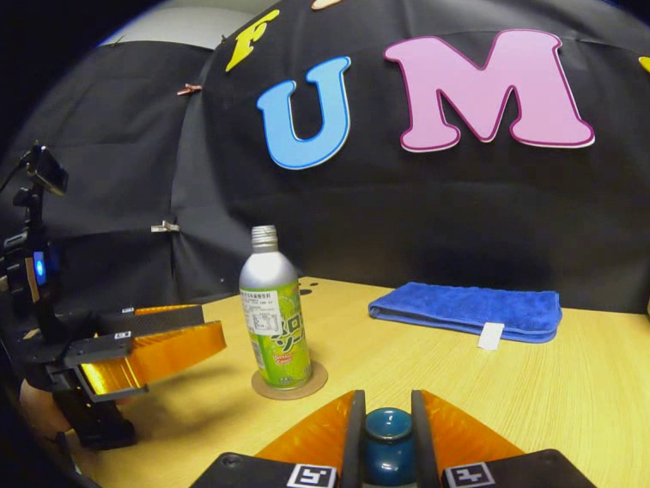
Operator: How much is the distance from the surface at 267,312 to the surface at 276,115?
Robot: 0.822 meters.
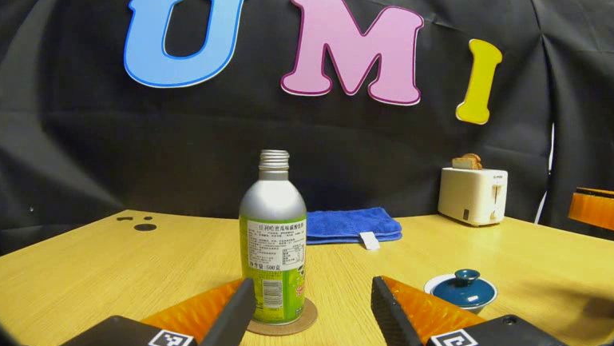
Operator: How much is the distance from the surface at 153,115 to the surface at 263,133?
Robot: 0.259 meters.
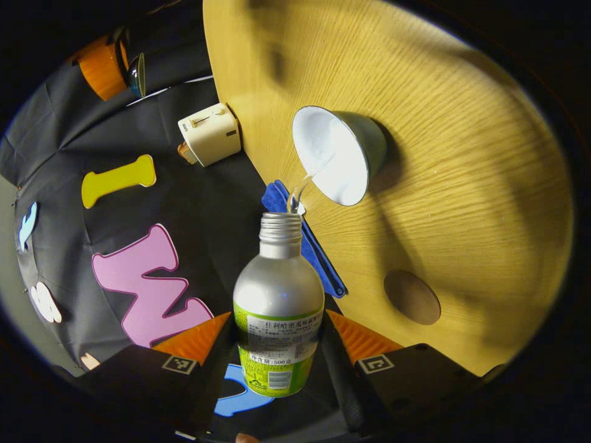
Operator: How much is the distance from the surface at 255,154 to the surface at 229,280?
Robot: 0.372 meters.
